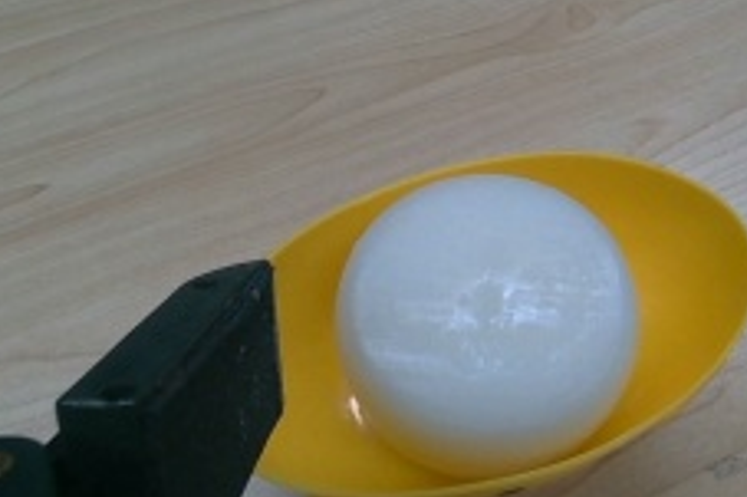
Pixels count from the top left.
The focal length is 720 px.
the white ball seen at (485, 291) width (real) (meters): 0.062
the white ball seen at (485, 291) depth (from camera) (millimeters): 147
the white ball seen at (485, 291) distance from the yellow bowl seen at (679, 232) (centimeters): 6.0
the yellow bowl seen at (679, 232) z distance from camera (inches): 7.0
